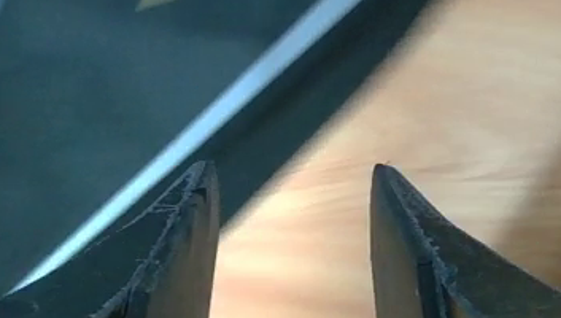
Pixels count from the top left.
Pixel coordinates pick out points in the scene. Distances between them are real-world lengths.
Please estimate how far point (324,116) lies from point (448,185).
2.0 inches
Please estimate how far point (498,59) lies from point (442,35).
0.8 inches
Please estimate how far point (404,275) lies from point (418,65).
5.8 inches
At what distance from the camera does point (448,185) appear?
9.7 inches
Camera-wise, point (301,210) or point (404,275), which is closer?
Point (404,275)
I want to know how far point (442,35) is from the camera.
9.0 inches
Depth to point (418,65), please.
9.1 inches
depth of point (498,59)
9.0 inches
